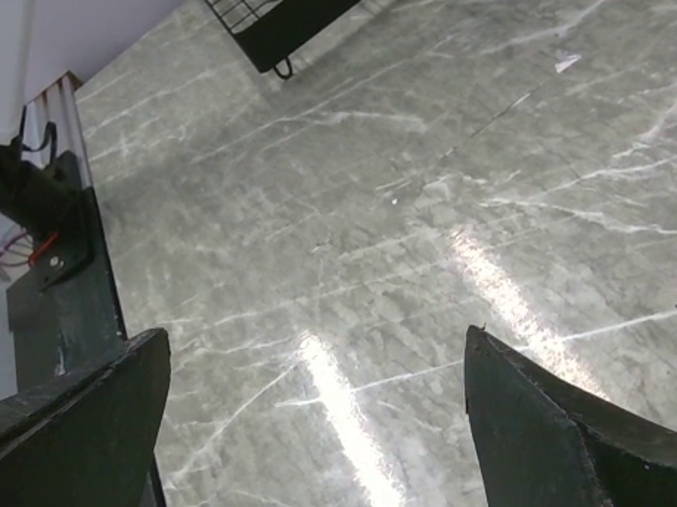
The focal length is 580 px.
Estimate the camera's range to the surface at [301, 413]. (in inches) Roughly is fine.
15 inches
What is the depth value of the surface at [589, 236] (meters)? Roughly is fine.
0.36 meters
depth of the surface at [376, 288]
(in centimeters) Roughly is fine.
41 centimeters
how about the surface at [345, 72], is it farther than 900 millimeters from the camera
nope
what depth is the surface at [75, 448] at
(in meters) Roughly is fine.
0.09 meters
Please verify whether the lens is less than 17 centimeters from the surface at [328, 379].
nope
